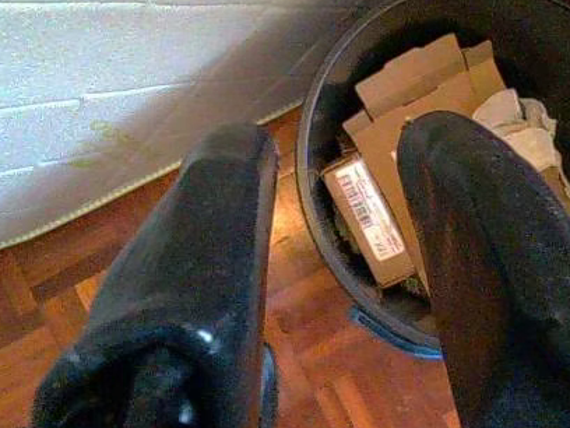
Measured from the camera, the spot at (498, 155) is 2.8 in away.
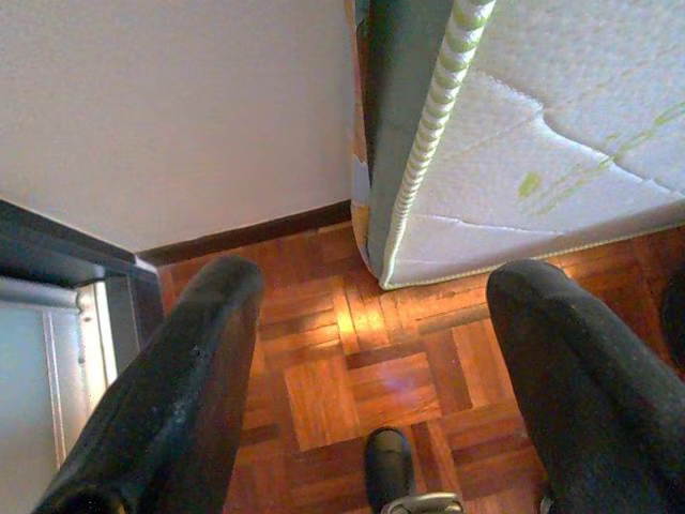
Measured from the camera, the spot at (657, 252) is 27.1 in away.
